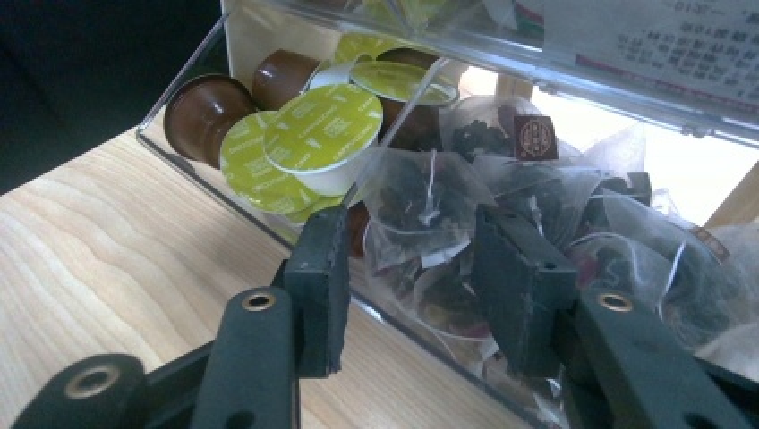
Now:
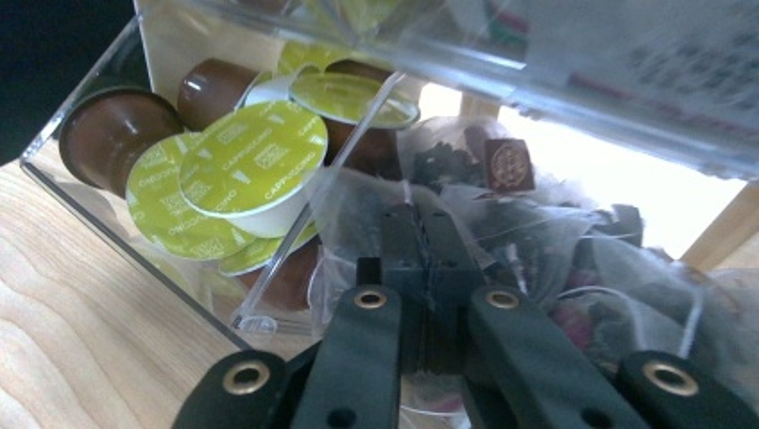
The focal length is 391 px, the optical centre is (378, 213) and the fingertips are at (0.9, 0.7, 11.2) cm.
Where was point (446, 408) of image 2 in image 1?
[475, 334]
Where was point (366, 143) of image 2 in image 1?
[412, 121]
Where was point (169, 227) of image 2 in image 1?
[251, 187]
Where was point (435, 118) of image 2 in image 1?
[473, 98]
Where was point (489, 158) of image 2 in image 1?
[518, 131]
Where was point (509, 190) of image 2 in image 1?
[535, 159]
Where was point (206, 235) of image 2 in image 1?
[280, 193]
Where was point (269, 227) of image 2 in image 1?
[335, 185]
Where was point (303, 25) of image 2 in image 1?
[364, 19]
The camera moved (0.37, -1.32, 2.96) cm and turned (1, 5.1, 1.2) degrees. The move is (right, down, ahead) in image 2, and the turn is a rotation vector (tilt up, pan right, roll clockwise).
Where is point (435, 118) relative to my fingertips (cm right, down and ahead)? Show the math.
Match in image 1: (473, 98)
Lens distortion: small, but there's too little parallax to triangulate reliably
Depth by eye ≈ 15.0 cm
Right of the camera = (x - centre x) × depth / focal length = (435 - 378) × 15.0 / 391 = 2.2 cm
Down from the camera = (y - centre y) × depth / focal length = (118 - 213) × 15.0 / 391 = -3.6 cm
Offset = (right, down, depth) - fingertips = (2.2, -3.6, 15.0) - (0.9, 0.7, 11.2) = (1.3, -4.3, 3.8) cm
Between the fingers? no
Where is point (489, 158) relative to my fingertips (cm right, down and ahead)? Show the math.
Match in image 1: (518, 131)
Lens distortion: small
Without the rotation = (518, 131) rotated by (-1, -5.1, -1.2) degrees = (478, 138)
Disparity in y = 138 - 158 = -20 px
Pixels from centre = 138 - 213 = -75 px
Depth = (focal length × move down - pixels from centre × move ahead) / disparity = (391 × (-1.32) - (-75) × 2.96) / (-20) = (-516.12 - (-222)) / (-20) = -294.12 / (-20) = 14.7 cm
Right of the camera = (x - centre x) × depth / focal length = (489 - 378) × 14.7 / 391 = 4.2 cm
Down from the camera = (y - centre y) × depth / focal length = (158 - 213) × 14.7 / 391 = -2.1 cm
Offset = (right, down, depth) - fingertips = (4.2, -2.1, 14.7) - (0.9, 0.7, 11.2) = (3.3, -2.8, 3.5) cm
Between the fingers? no
